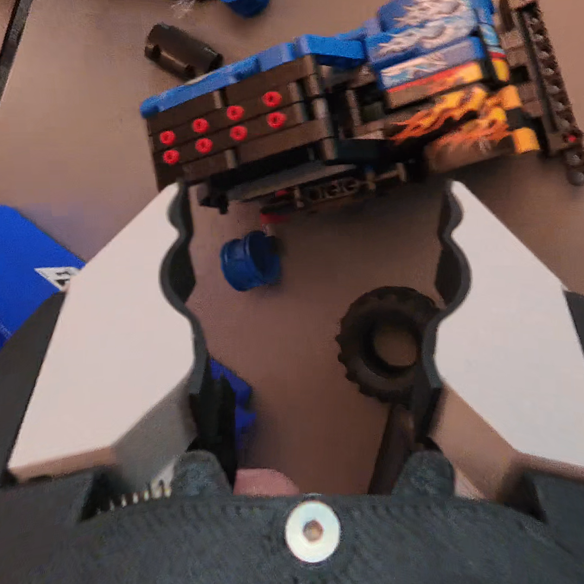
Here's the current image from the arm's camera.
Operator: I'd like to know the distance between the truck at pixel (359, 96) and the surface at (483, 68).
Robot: about 1.8 in
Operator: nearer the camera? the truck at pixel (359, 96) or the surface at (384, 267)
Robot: the truck at pixel (359, 96)
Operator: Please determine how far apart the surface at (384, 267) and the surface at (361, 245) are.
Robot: about 0.7 in
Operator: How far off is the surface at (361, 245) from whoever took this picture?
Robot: about 9.2 in
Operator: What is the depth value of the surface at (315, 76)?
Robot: about 5.8 in
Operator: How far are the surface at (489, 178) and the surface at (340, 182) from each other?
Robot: about 3.0 in
